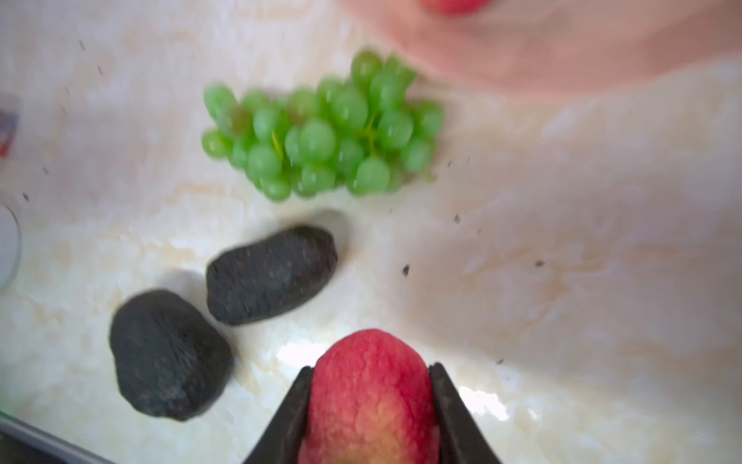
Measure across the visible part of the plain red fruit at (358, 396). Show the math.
Real size ≈ 3.7 cm
Endpoints: (310, 396), (432, 396)
Size in the image = 432 - 310 = 122 px
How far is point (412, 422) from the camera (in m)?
0.072
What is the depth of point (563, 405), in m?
0.149
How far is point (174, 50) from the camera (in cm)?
22.8
